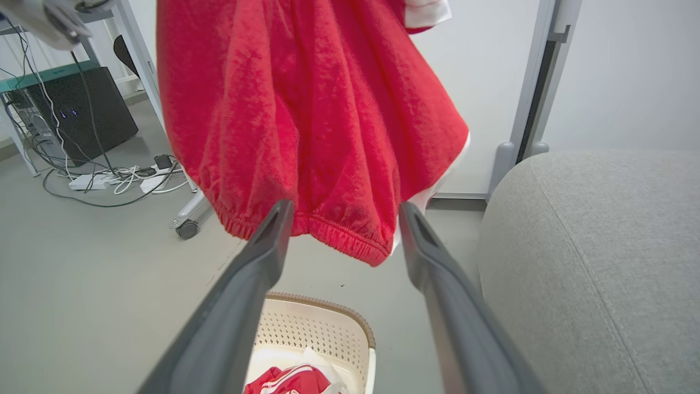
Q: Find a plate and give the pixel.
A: can't see any plate
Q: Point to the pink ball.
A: pink ball not found
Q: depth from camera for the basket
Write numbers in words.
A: forty-three centimetres
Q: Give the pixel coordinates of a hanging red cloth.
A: 306,109
